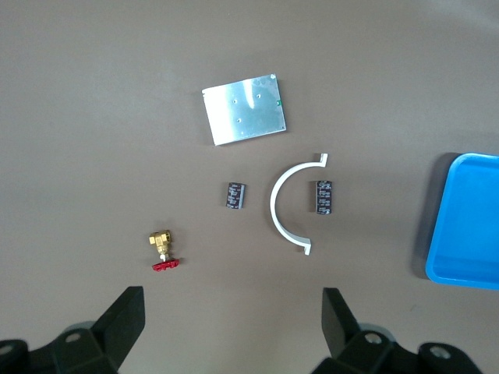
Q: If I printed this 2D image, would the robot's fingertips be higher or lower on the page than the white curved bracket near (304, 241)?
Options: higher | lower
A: lower
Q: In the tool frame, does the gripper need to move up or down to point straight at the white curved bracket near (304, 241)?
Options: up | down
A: down
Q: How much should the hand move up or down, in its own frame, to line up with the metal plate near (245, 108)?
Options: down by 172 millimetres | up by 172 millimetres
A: up by 172 millimetres
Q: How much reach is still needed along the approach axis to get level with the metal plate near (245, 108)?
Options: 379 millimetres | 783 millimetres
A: 379 millimetres
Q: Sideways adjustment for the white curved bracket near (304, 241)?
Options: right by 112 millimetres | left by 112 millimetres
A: right by 112 millimetres
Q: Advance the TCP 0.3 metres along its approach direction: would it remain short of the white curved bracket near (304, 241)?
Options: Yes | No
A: Yes
